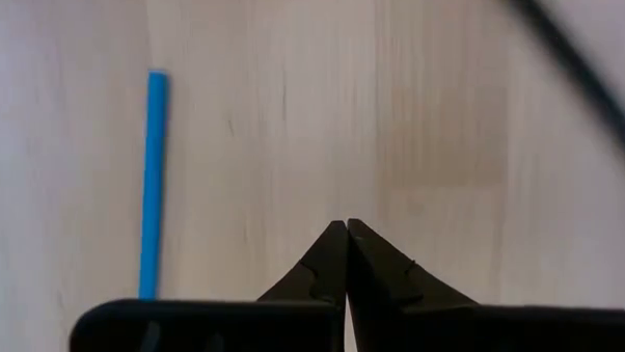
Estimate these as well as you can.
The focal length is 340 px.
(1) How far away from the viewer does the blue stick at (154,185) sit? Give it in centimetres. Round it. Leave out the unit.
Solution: 14
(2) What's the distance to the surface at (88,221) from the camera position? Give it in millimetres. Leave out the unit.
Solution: 149
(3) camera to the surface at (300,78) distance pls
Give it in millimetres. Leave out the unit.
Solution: 124
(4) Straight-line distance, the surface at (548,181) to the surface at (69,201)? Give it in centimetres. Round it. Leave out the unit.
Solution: 19
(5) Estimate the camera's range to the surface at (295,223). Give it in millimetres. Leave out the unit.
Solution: 130
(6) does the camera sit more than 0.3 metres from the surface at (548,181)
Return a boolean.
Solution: False
